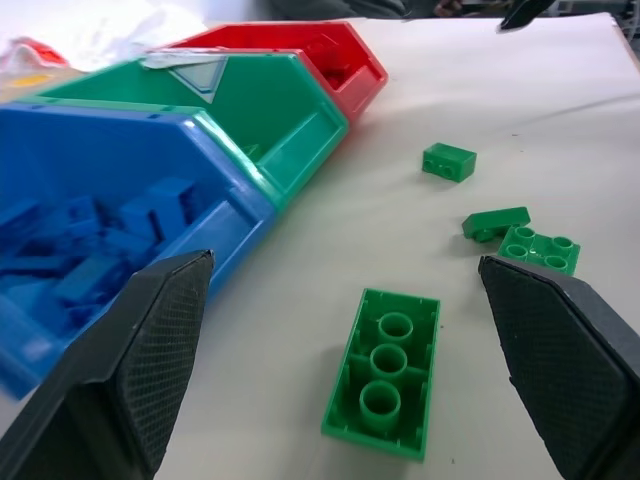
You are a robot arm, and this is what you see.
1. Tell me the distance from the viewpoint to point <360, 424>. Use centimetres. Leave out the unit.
12.8
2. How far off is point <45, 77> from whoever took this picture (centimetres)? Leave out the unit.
55.3
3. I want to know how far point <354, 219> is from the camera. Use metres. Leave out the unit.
0.247
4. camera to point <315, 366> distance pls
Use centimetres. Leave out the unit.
16.3
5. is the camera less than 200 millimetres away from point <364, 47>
No
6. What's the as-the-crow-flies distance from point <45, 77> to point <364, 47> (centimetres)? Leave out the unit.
47.7
